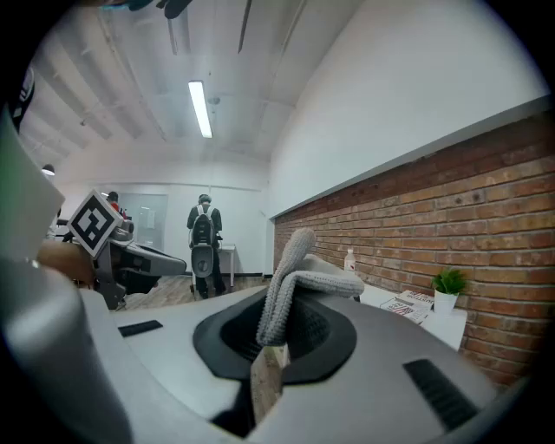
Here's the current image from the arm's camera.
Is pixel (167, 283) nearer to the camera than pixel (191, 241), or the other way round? Measured from the camera, the closer of pixel (191, 241) and pixel (167, 283) is pixel (191, 241).
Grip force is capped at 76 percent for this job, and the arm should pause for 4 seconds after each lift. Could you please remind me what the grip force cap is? 76 percent
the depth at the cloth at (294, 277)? Looking through the camera, the cloth at (294, 277) is about 0.08 m away.
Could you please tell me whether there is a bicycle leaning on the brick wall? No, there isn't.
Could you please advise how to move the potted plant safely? Hold it by the pot rather than the leaves, and keep it upright.
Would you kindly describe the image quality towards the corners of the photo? The corners are dark and the view is curved, as with a wide fisheye lens.
